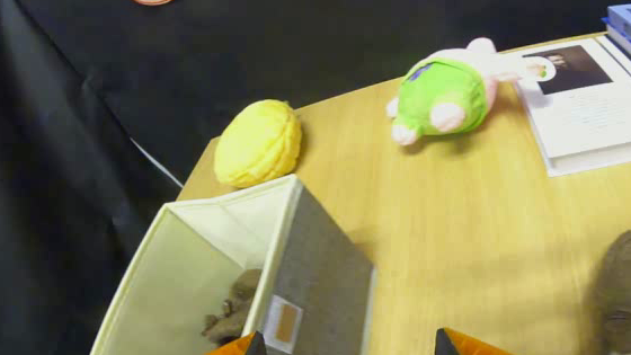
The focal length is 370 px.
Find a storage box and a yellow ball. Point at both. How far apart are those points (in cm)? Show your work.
Storage box: at (249, 228), depth ≈ 35.2 cm
Yellow ball: at (259, 143), depth ≈ 54.2 cm
Offset across the image ≈ 12.5 cm
Depth offset = 54.2 − 35.2 = 19.0 cm
Distance = √(offset across the image² + depth offset²) = √(12.5² + 19.0²) = 22.7 cm
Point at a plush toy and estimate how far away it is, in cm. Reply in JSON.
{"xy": [444, 98], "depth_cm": 39.8}
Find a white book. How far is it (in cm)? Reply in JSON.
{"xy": [600, 126], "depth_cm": 34.0}
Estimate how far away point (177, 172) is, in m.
1.011
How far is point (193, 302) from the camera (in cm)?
35.7
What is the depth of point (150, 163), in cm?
95.0
